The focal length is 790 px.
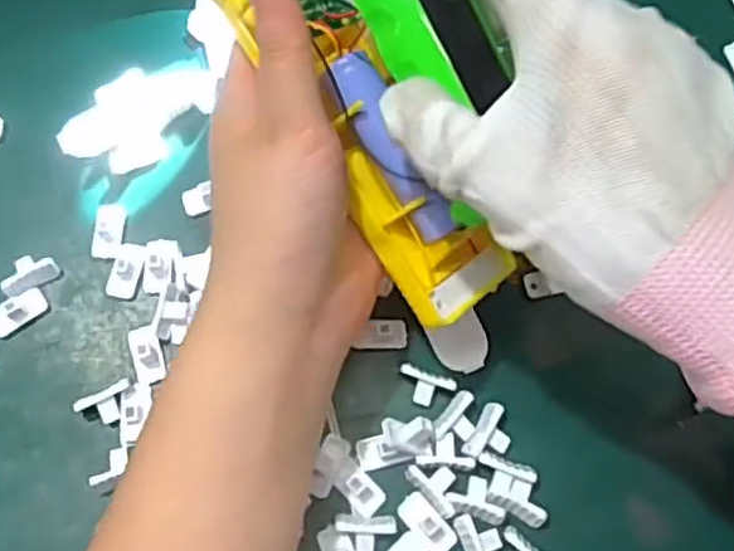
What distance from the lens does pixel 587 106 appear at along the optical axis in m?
0.189

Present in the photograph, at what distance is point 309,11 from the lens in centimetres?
24.9

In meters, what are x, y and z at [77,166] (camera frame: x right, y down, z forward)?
(-0.117, -0.045, 0.310)

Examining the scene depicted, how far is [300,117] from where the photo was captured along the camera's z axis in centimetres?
22.6

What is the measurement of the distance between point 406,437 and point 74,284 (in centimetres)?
13.5

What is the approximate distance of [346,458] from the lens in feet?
0.919

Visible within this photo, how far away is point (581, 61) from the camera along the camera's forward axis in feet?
0.622

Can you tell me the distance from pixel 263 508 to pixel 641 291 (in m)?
0.118

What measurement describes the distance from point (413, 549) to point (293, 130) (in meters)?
0.143

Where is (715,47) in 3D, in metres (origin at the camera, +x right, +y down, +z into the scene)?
(0.152, -0.100, 0.337)

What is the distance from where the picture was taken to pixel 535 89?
7.69 inches

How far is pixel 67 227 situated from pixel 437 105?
0.172m

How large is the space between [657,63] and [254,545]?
16.5 centimetres

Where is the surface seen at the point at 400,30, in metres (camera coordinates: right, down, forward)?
(0.010, -0.070, 0.218)

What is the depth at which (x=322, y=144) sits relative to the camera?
0.229 meters

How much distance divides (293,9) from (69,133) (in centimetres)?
13.8

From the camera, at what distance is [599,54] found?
7.39 inches

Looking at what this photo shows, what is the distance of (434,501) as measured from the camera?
10.85 inches
